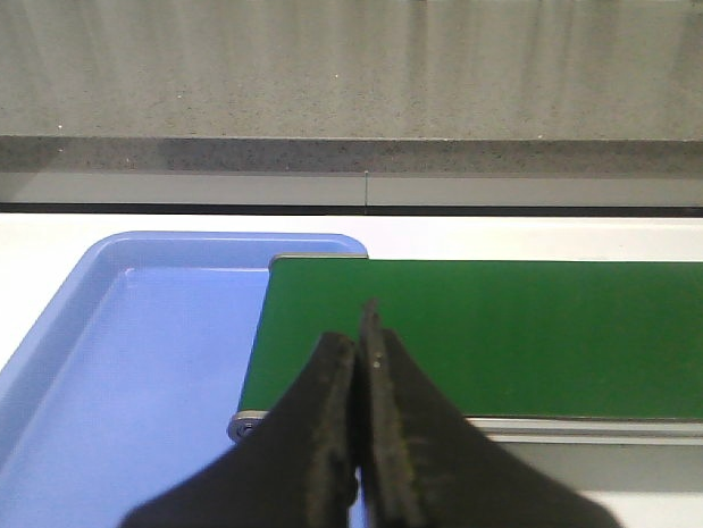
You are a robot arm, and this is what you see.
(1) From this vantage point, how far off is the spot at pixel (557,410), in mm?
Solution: 329 millimeters
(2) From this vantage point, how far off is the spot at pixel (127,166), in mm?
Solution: 592 millimeters
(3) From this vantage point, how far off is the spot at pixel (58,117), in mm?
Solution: 606 millimeters
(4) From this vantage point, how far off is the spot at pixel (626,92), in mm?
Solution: 653 millimeters
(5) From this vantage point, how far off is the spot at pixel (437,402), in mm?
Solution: 85 millimeters
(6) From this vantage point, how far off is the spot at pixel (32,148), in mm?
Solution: 580 millimeters
